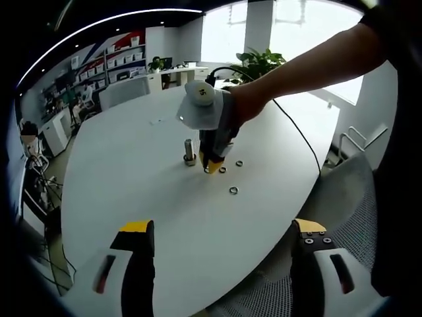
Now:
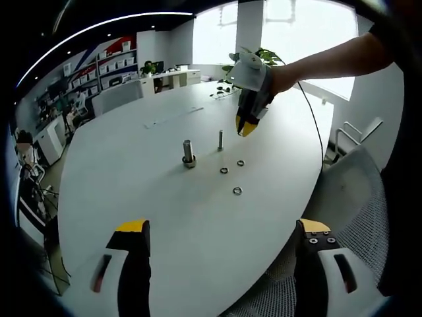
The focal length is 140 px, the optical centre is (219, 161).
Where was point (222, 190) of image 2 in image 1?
[220, 189]
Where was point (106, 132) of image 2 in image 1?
[112, 127]
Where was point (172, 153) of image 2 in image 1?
[174, 151]
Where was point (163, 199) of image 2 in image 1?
[163, 194]
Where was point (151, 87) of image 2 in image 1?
[158, 83]
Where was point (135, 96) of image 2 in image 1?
[142, 92]
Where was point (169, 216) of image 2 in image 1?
[168, 211]
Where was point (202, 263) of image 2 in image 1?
[194, 257]
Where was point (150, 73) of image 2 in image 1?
[158, 69]
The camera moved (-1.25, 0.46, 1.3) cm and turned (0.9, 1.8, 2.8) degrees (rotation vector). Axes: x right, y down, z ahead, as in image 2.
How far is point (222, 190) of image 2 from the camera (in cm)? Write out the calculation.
In image 1: (220, 189)
Lens distortion: small
Without the rotation = (220, 189) rotated by (-0.9, -1.8, -2.8) degrees = (217, 191)
Parallax in x = 217 - 222 = -5 px, too small to triangulate
Estimated depth ≈ 28.8 cm
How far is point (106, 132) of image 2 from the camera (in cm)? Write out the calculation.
In image 1: (112, 127)
Lens distortion: too large to triangulate
Estimated depth ≈ 49.2 cm
